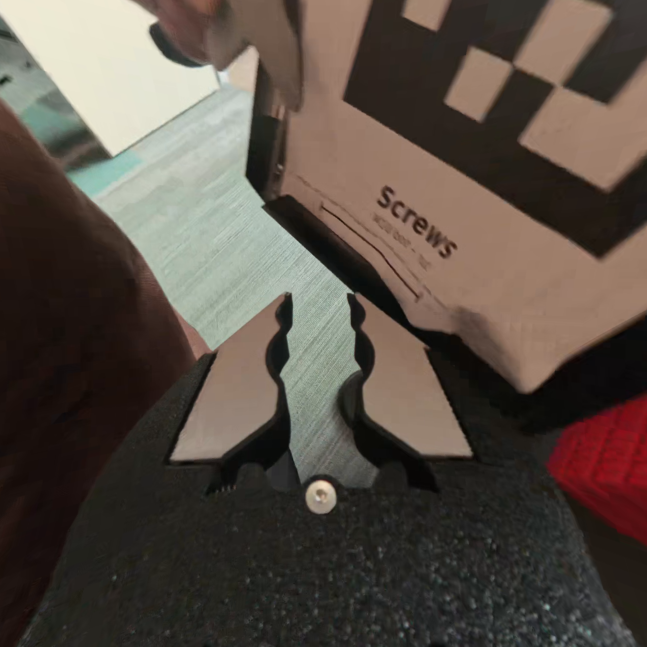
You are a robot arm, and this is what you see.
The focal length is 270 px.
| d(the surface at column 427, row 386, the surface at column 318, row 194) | 155 millimeters |
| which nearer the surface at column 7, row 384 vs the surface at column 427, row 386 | the surface at column 427, row 386 |
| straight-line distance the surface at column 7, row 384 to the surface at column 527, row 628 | 178 millimeters |
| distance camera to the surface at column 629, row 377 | 111 millimeters |
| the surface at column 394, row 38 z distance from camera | 124 millimeters |
